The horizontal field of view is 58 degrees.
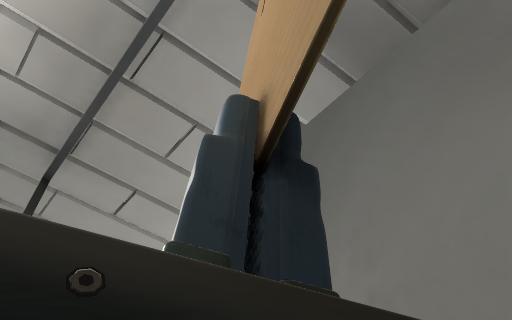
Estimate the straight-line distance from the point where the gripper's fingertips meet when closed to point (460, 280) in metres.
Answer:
0.29

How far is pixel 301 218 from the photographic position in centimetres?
10.3

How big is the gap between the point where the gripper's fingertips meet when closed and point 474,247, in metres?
0.29

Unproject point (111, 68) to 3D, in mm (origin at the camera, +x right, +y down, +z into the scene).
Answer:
(-243, -154, 774)

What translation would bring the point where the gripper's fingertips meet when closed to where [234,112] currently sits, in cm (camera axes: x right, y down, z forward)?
(-0.6, -0.3, -1.9)

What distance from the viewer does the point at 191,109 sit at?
2.696 feet

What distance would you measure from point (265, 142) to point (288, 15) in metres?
0.05

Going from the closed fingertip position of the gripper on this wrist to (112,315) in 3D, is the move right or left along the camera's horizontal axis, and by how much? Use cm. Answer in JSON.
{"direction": "left", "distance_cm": 1.7}

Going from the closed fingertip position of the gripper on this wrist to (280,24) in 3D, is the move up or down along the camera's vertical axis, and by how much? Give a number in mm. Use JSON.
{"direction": "up", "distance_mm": 34}

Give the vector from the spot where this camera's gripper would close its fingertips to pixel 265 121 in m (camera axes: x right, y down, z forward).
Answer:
(0.003, 0.001, -0.032)

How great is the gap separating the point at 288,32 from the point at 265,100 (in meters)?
0.02

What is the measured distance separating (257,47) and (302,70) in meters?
0.13

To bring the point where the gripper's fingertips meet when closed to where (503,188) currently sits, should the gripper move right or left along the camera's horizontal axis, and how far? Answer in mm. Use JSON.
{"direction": "right", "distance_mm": 203}

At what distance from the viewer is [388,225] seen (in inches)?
18.27

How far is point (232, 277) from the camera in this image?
0.216ft

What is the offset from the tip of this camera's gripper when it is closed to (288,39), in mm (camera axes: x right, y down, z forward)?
(9, -21, -31)

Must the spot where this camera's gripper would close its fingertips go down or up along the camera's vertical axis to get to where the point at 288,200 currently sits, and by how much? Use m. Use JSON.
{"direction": "down", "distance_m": 0.020}

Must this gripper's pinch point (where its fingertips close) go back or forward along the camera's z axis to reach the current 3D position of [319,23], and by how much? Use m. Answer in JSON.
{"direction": "back", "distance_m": 0.066}

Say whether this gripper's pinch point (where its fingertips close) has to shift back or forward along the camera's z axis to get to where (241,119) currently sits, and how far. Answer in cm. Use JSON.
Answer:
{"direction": "back", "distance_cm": 2.1}

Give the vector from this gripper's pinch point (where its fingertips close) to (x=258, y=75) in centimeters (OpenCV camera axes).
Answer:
(0.1, -2.1, 2.3)
